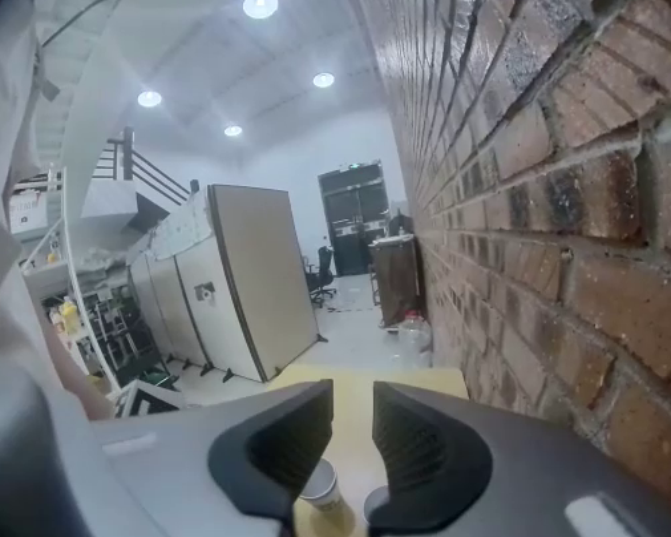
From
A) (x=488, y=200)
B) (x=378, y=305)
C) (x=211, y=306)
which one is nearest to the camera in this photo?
(x=488, y=200)

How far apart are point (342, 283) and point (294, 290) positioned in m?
3.068

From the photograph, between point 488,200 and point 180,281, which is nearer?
point 488,200

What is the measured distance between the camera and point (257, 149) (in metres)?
5.633

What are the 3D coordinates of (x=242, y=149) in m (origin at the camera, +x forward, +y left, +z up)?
(5.690, 2.995, 3.809)

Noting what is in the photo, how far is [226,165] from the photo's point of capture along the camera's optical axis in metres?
5.323

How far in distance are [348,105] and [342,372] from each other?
6.514 meters

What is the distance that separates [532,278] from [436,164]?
532 millimetres

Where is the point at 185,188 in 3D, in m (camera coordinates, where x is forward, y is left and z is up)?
(4.135, 3.642, 1.977)

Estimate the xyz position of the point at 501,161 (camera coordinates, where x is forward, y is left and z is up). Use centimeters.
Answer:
(17.4, -18.9, 12.9)

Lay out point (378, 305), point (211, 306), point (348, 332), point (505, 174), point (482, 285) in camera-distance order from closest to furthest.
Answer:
point (505, 174)
point (482, 285)
point (211, 306)
point (348, 332)
point (378, 305)

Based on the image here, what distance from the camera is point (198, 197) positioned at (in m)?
1.505

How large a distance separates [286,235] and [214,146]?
5.179m

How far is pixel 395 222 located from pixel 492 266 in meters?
3.075

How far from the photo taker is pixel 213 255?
1.569m

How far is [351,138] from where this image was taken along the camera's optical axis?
199.41 inches

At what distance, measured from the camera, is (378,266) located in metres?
1.968

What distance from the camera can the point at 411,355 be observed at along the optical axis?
1.501 metres

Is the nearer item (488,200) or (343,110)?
(488,200)

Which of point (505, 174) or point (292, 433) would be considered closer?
point (292, 433)

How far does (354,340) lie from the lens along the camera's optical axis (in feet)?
7.379

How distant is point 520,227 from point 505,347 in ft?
0.553

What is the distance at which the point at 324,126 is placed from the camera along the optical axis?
517.1cm
